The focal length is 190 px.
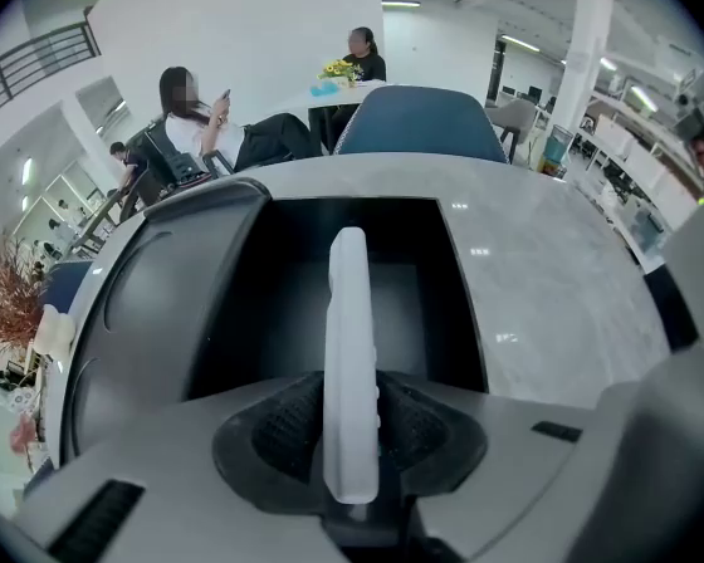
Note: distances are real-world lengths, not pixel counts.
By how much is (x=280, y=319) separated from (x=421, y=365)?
0.331ft

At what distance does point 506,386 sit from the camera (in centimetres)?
9.8

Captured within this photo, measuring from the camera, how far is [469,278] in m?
0.142

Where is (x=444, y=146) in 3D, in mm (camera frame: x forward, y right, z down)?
(369, 221, -318)

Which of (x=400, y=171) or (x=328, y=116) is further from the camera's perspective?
(x=328, y=116)

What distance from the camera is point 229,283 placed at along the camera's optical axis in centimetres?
8.3

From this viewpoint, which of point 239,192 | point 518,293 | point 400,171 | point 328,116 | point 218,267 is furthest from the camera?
point 328,116

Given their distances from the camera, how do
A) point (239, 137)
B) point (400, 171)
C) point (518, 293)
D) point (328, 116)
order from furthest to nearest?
point (328, 116) > point (239, 137) > point (400, 171) > point (518, 293)

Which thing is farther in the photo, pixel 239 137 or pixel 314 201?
pixel 239 137

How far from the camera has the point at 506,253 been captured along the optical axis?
0.498 feet

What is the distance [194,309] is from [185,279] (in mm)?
23

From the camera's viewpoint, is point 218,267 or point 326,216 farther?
point 326,216

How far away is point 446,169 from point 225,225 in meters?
0.282

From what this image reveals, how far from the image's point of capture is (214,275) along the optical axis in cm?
8.0

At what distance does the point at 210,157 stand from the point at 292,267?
1.201 m

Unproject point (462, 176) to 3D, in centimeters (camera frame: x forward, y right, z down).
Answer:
(22.2, 15.2, -14.3)

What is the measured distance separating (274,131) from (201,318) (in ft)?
3.966

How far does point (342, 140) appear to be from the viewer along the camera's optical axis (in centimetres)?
38.5

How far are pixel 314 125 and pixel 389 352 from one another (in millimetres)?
1279

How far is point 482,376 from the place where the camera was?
2.58 inches

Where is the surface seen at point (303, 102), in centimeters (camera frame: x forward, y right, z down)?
(61.9, -20.2, -77.4)

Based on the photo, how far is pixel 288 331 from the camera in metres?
0.126

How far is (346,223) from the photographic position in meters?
0.129
